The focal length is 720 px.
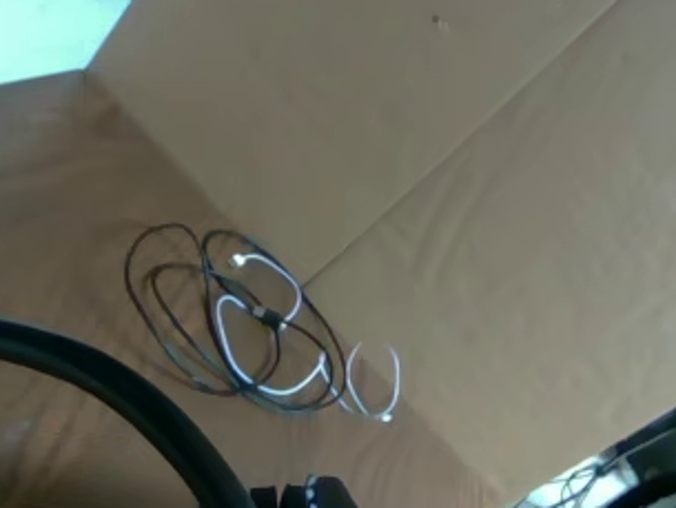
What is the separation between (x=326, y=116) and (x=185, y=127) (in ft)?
0.643

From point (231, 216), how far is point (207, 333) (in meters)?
0.237

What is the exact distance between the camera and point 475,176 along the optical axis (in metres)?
0.855

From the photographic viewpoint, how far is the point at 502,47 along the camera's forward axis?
0.798 meters

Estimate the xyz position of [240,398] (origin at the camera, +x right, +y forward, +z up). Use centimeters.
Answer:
(-10.2, 74.1, -15.0)

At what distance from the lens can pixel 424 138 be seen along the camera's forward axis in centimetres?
85.7

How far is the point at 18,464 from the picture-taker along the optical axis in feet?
1.661

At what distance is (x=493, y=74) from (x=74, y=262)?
1.608 feet

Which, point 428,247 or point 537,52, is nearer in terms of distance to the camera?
point 537,52

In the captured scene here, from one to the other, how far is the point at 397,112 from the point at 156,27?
1.074ft

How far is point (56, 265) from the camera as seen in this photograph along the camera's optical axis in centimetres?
66.8

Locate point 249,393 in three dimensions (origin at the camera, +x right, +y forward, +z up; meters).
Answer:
(-0.095, 0.753, -0.147)

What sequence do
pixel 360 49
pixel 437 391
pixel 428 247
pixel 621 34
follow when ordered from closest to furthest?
pixel 621 34 → pixel 360 49 → pixel 428 247 → pixel 437 391

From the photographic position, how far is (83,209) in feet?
2.473

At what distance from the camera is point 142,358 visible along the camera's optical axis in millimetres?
673

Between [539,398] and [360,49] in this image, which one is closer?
[360,49]

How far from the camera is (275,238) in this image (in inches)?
37.61

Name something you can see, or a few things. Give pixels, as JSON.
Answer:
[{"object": "black cable", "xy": [9, 338]}, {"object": "whitish cable", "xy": [382, 378]}]
